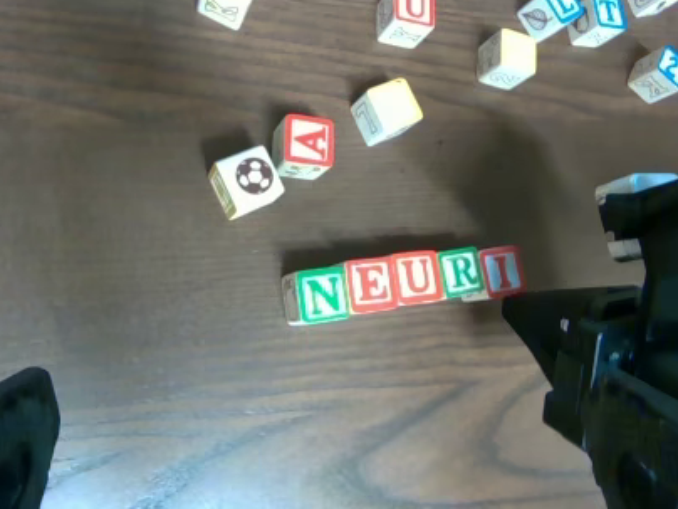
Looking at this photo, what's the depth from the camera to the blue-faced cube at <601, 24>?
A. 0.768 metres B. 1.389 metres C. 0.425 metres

C

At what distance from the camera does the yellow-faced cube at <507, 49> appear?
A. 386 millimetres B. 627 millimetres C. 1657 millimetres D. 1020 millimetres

A

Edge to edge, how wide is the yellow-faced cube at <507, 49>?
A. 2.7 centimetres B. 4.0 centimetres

B

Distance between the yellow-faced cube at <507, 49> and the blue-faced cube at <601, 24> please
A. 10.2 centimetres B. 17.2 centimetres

A

